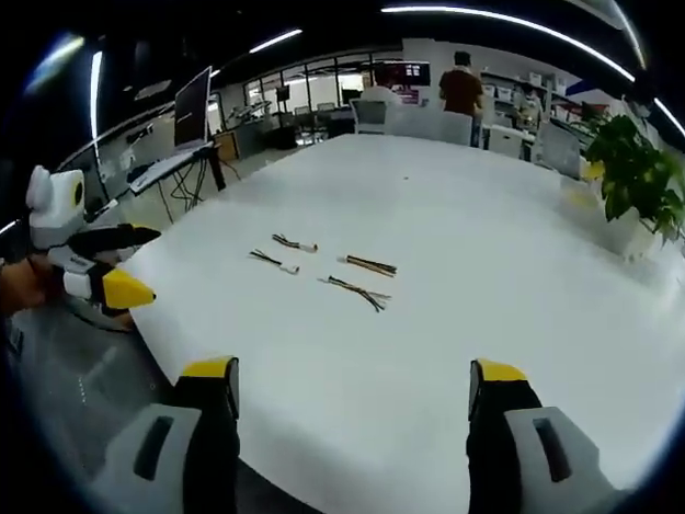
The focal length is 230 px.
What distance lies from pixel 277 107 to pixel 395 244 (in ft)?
19.913

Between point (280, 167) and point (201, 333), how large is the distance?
625 millimetres

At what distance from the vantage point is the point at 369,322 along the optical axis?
0.747ft

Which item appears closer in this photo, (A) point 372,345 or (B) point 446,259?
(A) point 372,345

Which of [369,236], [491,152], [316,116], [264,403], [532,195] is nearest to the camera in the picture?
[264,403]

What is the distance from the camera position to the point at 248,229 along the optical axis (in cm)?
40.2

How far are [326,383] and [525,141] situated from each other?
3080 millimetres

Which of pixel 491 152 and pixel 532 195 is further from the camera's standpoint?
pixel 491 152

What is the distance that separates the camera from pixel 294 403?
6.55 inches

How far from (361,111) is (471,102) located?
46.61 inches

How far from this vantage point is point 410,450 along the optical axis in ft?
0.409

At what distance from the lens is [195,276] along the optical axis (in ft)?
1.019

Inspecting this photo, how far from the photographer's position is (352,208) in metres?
0.421

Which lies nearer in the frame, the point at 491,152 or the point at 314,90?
the point at 491,152

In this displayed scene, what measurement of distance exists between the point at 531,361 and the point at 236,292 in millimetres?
358

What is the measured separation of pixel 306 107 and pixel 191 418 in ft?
21.017

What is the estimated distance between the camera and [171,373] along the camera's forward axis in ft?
0.599

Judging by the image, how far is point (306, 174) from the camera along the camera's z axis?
23.97 inches

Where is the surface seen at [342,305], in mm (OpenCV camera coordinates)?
(0, 53, 250)

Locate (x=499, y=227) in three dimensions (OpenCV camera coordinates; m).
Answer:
(0.279, -0.054, 0.339)

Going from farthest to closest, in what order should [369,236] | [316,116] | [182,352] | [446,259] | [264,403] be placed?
[316,116] → [369,236] → [446,259] → [182,352] → [264,403]

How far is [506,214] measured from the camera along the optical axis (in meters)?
0.374

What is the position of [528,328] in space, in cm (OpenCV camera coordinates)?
(20.9, 8.0, 18.6)
